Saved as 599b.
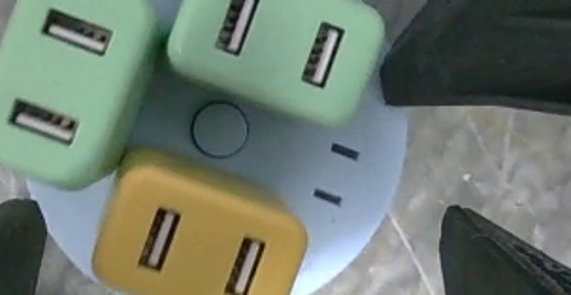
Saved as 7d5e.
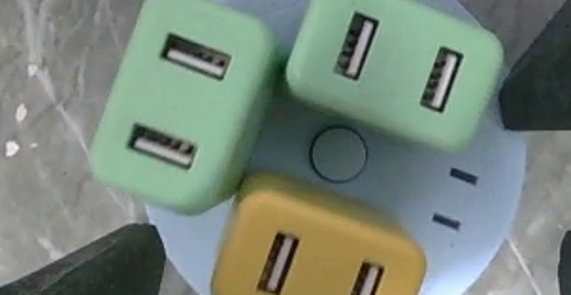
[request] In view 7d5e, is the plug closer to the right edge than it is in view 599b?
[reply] yes
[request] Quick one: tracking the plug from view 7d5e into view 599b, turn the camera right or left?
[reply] left
